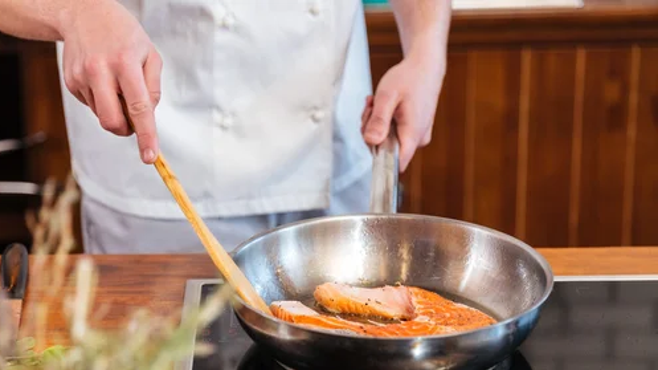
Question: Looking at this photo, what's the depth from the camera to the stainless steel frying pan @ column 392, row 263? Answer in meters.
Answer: 1.656

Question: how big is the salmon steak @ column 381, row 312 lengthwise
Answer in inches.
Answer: 8.0

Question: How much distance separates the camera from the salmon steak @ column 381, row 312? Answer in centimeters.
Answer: 155.6

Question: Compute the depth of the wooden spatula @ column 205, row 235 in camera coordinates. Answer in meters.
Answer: 1.533

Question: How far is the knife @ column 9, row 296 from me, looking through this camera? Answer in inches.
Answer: 62.4

